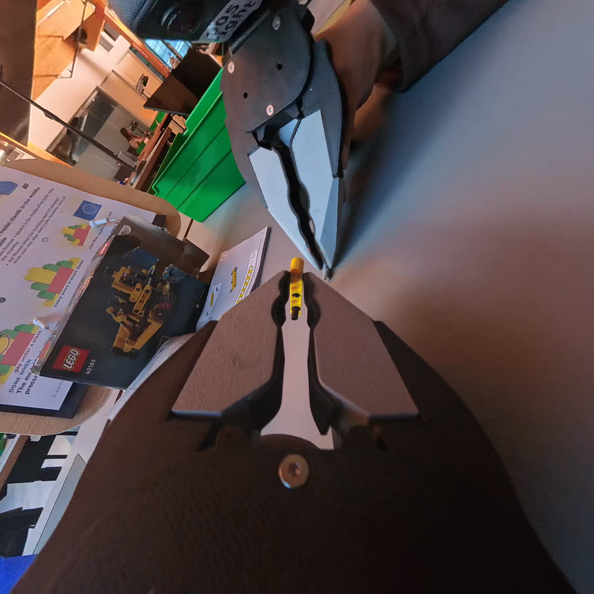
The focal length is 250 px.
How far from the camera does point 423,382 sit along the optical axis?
0.072m

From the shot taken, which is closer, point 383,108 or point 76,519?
point 76,519

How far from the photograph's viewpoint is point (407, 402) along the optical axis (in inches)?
2.63

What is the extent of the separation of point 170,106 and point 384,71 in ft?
2.574

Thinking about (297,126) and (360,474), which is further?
(297,126)

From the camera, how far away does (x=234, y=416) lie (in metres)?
0.065

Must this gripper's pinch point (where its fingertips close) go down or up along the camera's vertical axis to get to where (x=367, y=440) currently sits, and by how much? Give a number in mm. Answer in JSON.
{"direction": "down", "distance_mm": 48}

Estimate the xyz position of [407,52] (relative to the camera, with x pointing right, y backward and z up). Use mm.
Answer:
(88, -199, 195)

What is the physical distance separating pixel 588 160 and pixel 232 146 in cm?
20.7

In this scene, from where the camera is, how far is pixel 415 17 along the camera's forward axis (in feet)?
0.611

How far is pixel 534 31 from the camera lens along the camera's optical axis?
0.161 m

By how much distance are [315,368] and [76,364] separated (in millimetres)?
251

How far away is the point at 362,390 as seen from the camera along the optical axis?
0.070 metres

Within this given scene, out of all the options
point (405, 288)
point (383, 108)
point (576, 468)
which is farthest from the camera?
point (383, 108)

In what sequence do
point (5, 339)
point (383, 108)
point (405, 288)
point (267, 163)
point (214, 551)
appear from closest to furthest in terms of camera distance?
point (214, 551) → point (405, 288) → point (267, 163) → point (383, 108) → point (5, 339)

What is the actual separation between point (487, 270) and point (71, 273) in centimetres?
42.7

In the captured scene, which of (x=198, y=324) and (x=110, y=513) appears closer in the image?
(x=110, y=513)

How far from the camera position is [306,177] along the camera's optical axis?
171 mm

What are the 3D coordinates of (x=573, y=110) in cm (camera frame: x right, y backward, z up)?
(14.1, -12.7, 9.5)

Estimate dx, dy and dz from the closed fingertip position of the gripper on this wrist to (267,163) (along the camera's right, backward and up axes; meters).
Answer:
(-0.021, -0.031, 0.084)

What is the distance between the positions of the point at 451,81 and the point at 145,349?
1.207 ft

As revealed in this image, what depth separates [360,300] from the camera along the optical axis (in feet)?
0.552

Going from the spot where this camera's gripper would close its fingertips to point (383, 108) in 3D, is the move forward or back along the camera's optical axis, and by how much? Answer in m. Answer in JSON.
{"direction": "forward", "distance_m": 0.087}

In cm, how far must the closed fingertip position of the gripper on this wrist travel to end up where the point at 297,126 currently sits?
9.7

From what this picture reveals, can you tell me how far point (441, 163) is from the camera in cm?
16.8

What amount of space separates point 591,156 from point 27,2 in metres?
5.730

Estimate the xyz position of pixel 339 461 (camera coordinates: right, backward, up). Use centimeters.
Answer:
(0.9, -5.1, -3.4)
